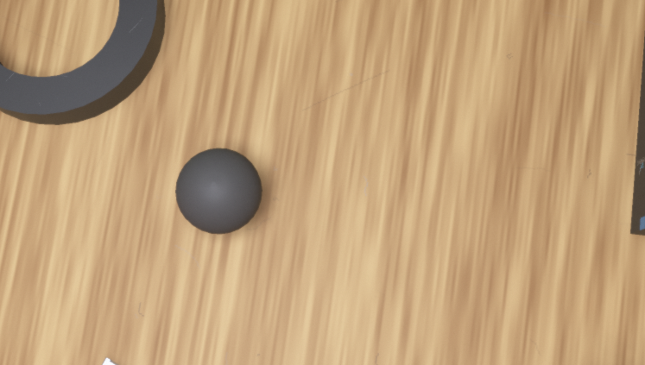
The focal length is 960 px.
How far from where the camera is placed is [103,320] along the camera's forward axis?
488 mm

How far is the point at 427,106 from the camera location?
0.503m

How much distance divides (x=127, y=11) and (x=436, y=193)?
184mm

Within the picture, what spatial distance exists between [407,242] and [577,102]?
116 mm

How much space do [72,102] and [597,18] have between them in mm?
278

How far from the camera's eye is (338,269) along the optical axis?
49.0 cm

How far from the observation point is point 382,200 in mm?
496

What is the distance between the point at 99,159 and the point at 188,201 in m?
0.071

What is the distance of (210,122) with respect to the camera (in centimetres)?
50.4

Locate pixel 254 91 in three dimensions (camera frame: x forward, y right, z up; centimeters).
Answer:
(50.6, -3.6, 4.8)

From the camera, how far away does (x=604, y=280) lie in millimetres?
487

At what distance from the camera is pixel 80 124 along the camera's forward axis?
50.5cm

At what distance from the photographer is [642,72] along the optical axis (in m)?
0.501

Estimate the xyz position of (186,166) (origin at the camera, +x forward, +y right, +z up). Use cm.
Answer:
(46.7, -6.6, 0.8)
